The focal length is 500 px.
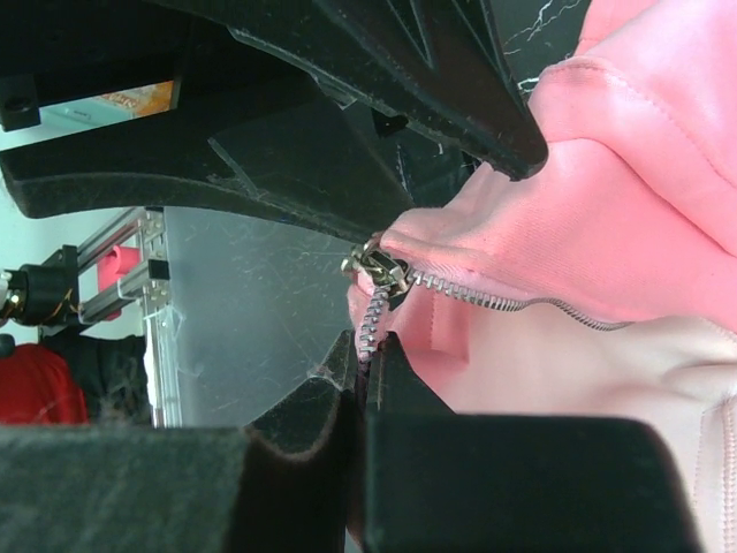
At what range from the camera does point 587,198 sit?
159 mm

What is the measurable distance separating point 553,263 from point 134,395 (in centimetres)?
88.2

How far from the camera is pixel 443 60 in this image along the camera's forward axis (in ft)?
0.375

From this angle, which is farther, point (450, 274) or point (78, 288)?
point (78, 288)

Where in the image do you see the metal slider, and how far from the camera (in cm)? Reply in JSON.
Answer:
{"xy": [377, 269], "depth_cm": 13.4}

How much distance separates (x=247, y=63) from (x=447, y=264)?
0.287 feet

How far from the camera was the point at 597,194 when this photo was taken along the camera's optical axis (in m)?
0.162

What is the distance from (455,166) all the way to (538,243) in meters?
0.303

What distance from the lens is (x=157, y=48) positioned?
0.132m

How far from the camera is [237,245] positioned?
64.1cm

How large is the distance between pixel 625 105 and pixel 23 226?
90.66 inches

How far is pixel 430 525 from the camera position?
2.9 cm

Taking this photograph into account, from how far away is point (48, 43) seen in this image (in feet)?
0.375

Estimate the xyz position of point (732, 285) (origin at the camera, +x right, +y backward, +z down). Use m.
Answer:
(0.190, -0.248, 0.004)

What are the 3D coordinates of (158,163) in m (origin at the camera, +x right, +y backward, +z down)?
(-0.057, -0.140, -0.031)

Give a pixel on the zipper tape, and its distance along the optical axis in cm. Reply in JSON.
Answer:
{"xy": [369, 334], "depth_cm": 12.9}

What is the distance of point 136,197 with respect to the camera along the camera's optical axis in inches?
5.72

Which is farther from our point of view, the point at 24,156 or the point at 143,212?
the point at 143,212

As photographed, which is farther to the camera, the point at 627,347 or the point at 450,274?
the point at 627,347
